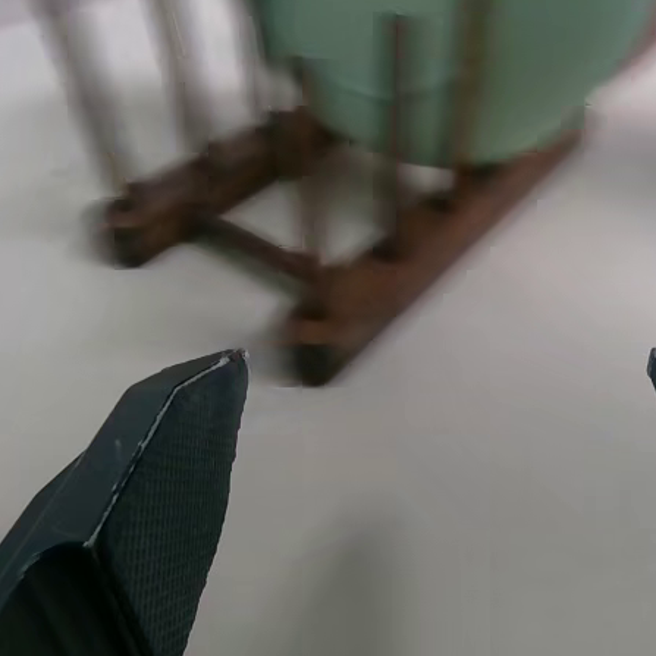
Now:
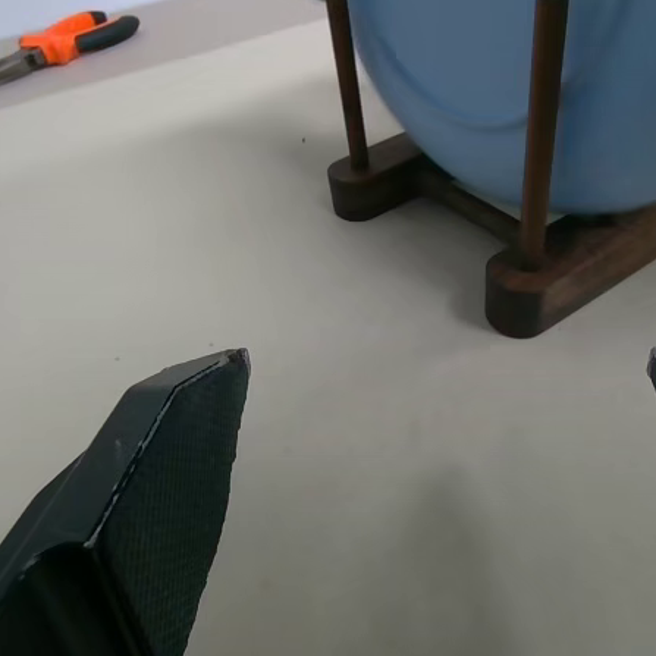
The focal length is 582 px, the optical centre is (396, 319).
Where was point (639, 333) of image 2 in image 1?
[428, 365]
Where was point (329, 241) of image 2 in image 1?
[100, 293]
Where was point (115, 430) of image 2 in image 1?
on the gripper
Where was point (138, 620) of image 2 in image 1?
on the gripper
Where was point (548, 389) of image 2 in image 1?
[349, 438]
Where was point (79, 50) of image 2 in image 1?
out of view
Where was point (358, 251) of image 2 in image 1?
[136, 303]
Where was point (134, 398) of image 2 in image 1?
on the gripper
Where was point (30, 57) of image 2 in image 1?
out of view
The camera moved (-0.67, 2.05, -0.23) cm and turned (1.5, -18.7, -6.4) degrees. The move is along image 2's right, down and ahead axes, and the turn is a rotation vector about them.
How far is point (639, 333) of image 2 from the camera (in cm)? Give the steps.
Same point in image 1: (428, 365)
Lens distortion: small
Corrected for the turn = (428, 365) rotated by (-1.5, 18.7, 6.4) degrees = (622, 399)
Disparity in y = 399 - 333 = 66 px
Pixels from centre = 399 - 319 = 80 px
Depth = (focal length * move down - pixels from centre * move ahead) / disparity = (582 * 2.05 - 80 * (-0.23)) / 66 = (1193.1 - (-18.4)) / 66 = 1211.5 / 66 = 18.4 cm
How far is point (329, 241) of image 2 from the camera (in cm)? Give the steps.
Same point in image 1: (100, 293)
Lens distortion: small
Corrected for the turn = (100, 293) rotated by (-1.5, 18.7, 6.4) degrees = (315, 291)
Disparity in y = 291 - 241 = 50 px
Pixels from centre = 291 - 319 = -28 px
Depth = (focal length * move down - pixels from centre * move ahead) / disparity = (582 * 2.05 - (-28) * (-0.23)) / 50 = (1193.1 - 6.44) / 50 = 1186.66 / 50 = 23.7 cm
